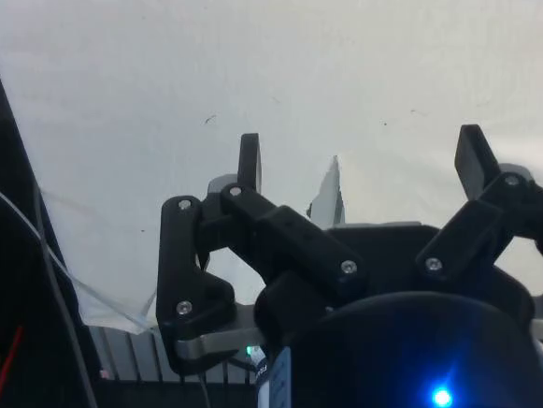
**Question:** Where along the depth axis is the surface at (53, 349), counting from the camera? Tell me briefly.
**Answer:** I'd say 150.8 centimetres.

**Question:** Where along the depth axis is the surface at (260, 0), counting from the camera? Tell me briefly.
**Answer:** I'd say 54.9 centimetres.

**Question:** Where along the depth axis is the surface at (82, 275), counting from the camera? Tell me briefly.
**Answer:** I'd say 84.6 centimetres.

